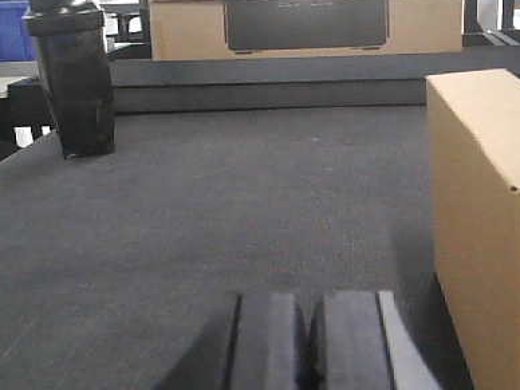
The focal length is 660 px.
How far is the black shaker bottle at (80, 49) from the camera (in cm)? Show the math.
Actual size ≈ 7.9 cm
Edges: (37, 61), (105, 43)
Size in the image = sqrt((105 - 37)^2 + (61 - 43)^2) = 70 px
Distance from the camera = focal length * actual size / size in the image = 660 * 7.9 / 70 = 74.5 cm
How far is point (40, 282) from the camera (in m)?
0.50
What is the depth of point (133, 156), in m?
0.81
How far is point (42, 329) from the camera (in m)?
0.44
